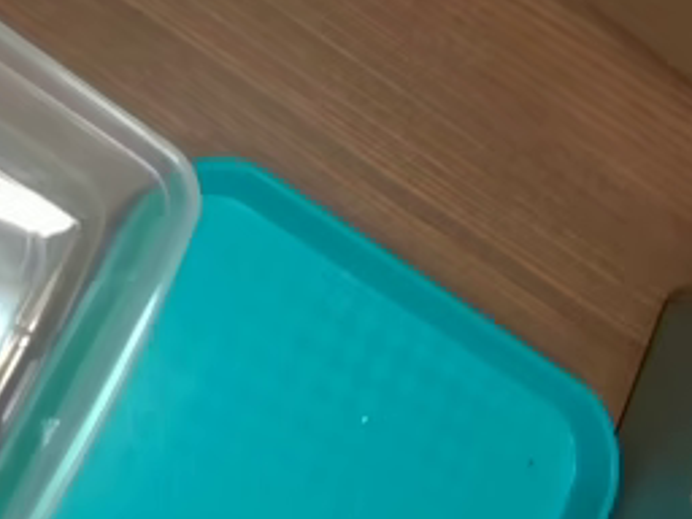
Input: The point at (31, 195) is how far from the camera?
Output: 36 centimeters
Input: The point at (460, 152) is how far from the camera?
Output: 49 centimeters
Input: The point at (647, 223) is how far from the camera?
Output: 56 centimeters
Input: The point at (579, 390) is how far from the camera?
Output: 49 centimeters
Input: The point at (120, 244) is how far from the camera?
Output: 36 centimeters
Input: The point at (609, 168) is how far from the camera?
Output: 54 centimeters
